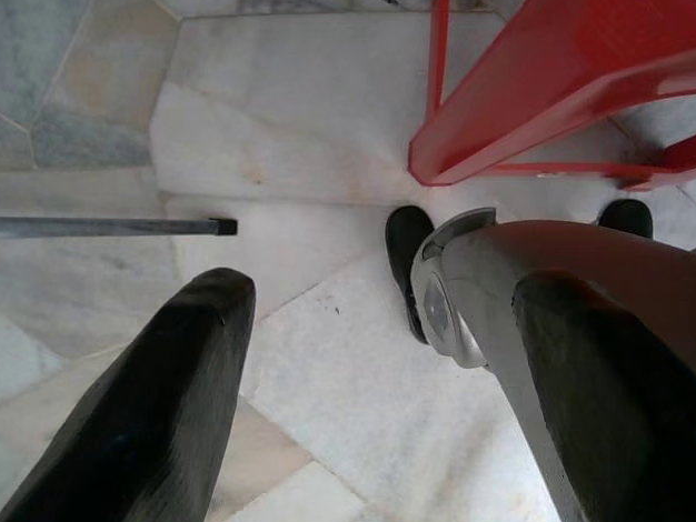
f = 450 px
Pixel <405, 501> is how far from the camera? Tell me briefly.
In camera coordinates, pixel <405, 501> has a depth of 66.3 centimeters.
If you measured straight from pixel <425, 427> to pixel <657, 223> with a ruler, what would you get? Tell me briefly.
The straight-line distance between pixel <425, 427> and pixel <657, 223> is 42.2 centimeters.
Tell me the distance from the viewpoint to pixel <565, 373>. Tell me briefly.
The range from the camera to pixel <565, 373> is 8.0 centimeters.
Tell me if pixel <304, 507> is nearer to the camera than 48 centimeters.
no
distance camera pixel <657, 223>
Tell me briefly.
From the viewpoint of this photo, pixel <657, 223> is 59.0 centimeters away.
